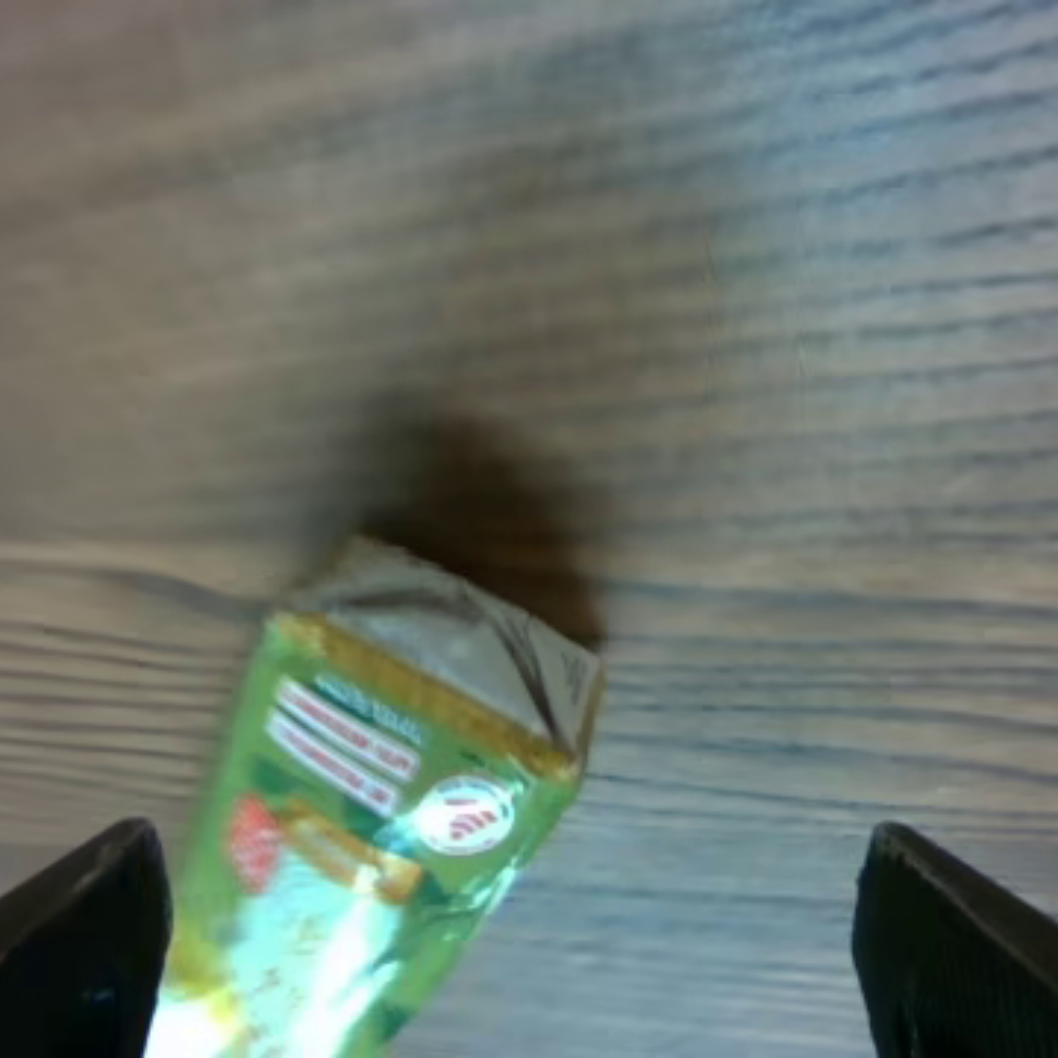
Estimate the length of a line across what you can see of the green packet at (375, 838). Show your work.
Real size ≈ 5.1 cm
Edges: (216, 781), (509, 887)
Apparent size = √((509 − 216)² + (887 − 781)²) = 312 px
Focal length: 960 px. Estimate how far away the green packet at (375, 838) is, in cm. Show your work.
Depth = focal length × real size / apparent size = 960 × 5.1 / 312 = 15.7 cm
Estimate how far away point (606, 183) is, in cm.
16.3
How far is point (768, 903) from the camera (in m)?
0.193
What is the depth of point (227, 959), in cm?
16.4
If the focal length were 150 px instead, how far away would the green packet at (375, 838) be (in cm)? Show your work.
Depth = focal length × real size / apparent size = 150 × 5.1 / 312 = 2.5 cm
